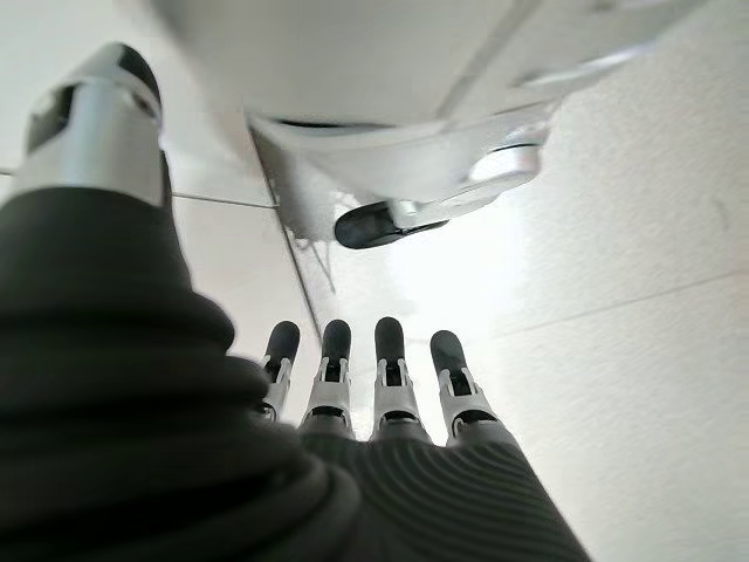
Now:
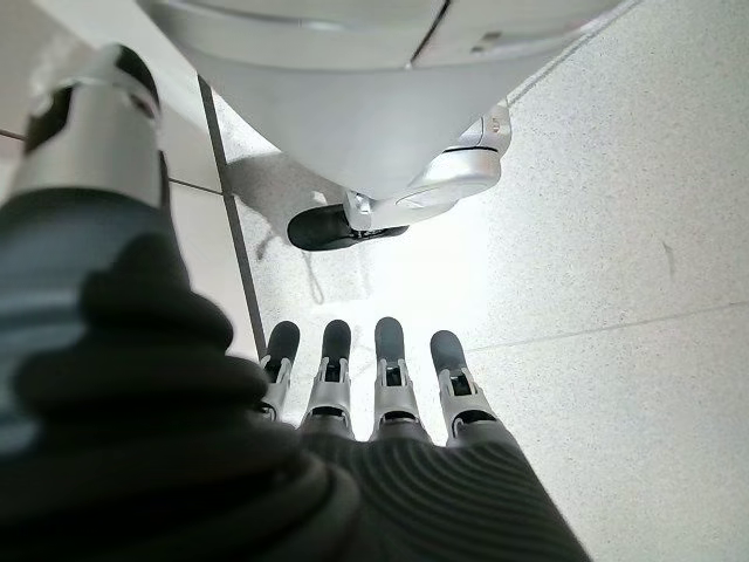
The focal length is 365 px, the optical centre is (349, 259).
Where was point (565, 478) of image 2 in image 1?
[633, 444]
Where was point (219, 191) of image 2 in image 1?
[271, 205]
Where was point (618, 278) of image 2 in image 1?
[671, 241]
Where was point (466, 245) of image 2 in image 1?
[510, 226]
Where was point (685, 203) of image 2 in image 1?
[734, 157]
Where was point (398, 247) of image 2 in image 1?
[442, 238]
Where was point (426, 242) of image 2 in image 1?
[469, 228]
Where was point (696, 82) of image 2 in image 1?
[733, 32]
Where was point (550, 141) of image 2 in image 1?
[587, 110]
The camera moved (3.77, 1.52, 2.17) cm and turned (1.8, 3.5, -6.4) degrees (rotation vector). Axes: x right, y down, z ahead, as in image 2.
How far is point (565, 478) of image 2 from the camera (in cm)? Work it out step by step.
In image 1: (633, 444)
Lens distortion: too large to triangulate
Depth ≈ 60.6 cm
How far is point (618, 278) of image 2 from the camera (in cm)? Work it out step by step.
In image 1: (671, 241)
Lens distortion: too large to triangulate
Depth ≈ 58.7 cm
